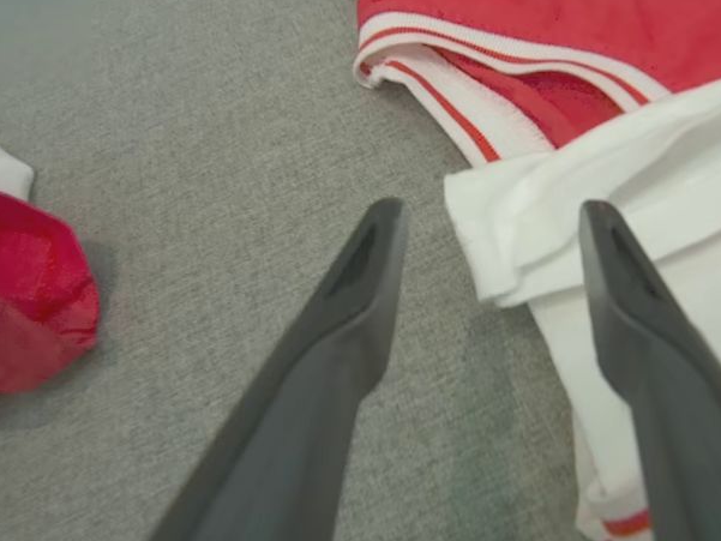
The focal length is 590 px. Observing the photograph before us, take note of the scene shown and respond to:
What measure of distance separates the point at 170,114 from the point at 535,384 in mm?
163

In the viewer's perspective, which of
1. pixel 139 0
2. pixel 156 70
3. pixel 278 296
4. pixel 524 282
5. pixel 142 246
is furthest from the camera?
pixel 139 0

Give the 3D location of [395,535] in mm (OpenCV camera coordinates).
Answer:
(8, 57, 136)

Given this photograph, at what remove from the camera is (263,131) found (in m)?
0.200

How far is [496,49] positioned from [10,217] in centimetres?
15.2

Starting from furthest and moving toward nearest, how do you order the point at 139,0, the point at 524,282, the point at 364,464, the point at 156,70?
the point at 139,0 → the point at 156,70 → the point at 364,464 → the point at 524,282

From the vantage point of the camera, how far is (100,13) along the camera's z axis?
0.947 feet

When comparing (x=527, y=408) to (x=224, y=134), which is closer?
(x=527, y=408)

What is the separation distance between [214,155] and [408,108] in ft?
0.224

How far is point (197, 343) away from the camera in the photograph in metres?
0.174

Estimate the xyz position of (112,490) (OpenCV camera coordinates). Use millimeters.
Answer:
(-61, 54, 167)

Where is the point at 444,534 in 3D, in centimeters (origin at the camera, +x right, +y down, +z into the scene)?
(1.9, 5.6, 13.2)

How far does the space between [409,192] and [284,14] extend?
0.107 metres

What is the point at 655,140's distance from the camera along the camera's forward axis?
4.64 inches

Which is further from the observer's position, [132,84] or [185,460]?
[132,84]

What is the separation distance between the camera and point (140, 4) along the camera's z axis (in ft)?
0.908

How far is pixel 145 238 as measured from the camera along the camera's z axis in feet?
0.652

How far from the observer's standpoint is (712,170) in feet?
0.383

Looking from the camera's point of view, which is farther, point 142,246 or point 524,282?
point 142,246

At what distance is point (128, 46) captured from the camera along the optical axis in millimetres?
259

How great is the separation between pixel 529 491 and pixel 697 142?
8.5 cm

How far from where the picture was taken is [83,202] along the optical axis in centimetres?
21.9

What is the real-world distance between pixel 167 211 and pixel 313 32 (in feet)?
0.270
